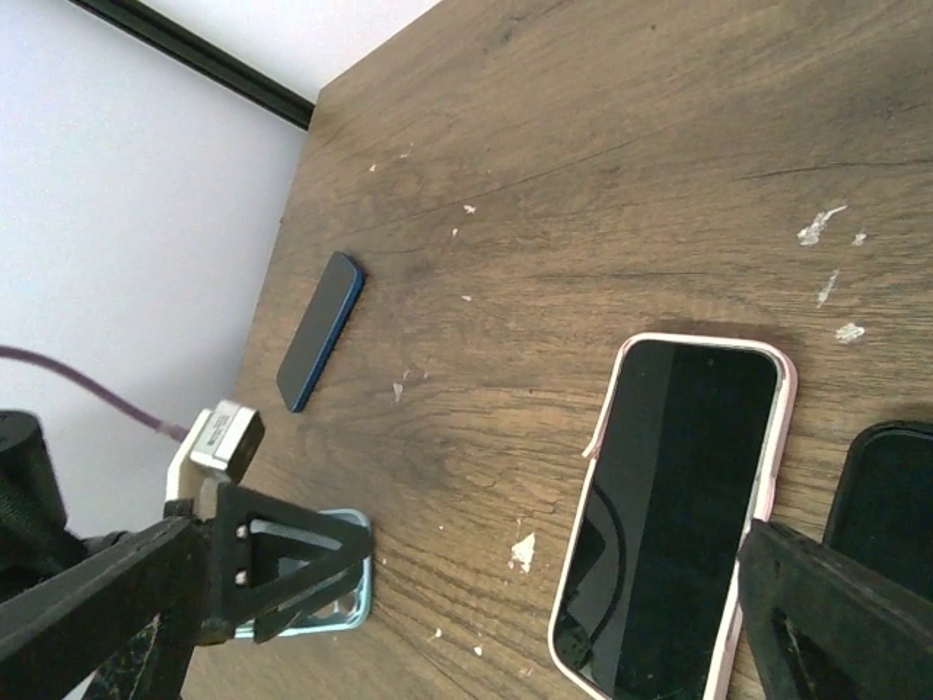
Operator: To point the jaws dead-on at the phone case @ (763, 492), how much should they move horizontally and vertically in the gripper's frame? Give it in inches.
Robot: 4.1 right, then 2.3 down
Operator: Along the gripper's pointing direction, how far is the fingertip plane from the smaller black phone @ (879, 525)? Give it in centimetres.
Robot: 6.4
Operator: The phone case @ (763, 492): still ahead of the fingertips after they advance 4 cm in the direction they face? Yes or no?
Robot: Yes.
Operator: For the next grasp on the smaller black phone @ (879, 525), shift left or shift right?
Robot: right
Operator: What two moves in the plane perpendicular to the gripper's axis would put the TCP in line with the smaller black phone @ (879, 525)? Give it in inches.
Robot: 4.9 right, then 2.0 down
